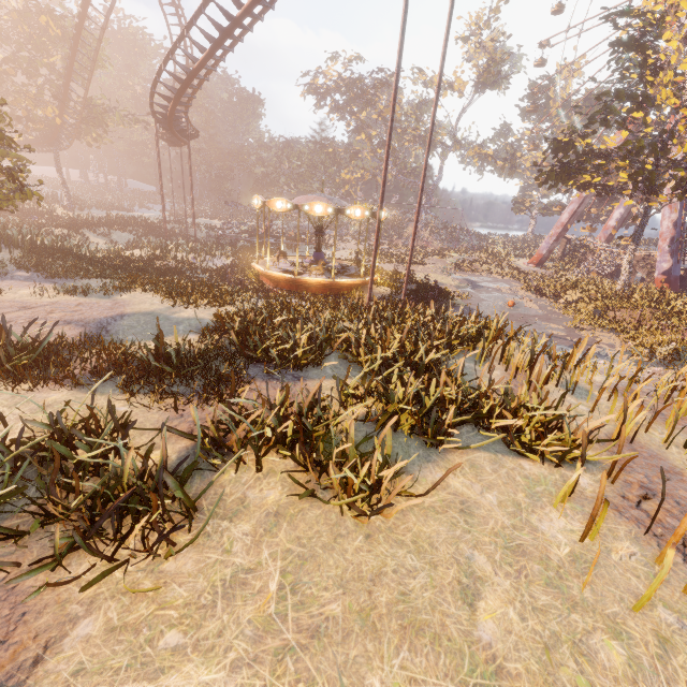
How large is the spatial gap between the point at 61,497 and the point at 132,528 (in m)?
1.13

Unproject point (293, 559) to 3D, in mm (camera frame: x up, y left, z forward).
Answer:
(-2585, 597, 4105)

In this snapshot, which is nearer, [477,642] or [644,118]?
[477,642]

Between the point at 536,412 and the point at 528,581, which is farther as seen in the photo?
the point at 536,412

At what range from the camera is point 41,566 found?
346cm

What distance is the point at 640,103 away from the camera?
1897 centimetres

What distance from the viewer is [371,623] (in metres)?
3.56

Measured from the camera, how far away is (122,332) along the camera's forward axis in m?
9.74

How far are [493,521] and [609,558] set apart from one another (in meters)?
1.45

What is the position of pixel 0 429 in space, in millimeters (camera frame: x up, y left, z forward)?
(-1425, 5655, 5664)

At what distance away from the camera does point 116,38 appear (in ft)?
229

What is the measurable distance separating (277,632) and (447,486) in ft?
10.2

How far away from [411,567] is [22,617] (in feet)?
13.1

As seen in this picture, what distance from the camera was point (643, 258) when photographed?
3531 centimetres

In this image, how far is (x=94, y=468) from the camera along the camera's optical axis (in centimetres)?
487

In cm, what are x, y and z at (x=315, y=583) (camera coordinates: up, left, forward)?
(-271, 32, 388)

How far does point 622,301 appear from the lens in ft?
76.2

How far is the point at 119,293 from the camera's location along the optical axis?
13.0 m

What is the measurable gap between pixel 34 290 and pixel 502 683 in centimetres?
1601

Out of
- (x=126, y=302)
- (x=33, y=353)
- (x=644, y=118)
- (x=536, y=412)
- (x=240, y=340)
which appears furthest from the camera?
(x=644, y=118)

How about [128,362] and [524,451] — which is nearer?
[524,451]

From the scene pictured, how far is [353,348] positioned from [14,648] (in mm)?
7344

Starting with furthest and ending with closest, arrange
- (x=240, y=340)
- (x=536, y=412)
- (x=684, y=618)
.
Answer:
1. (x=240, y=340)
2. (x=536, y=412)
3. (x=684, y=618)
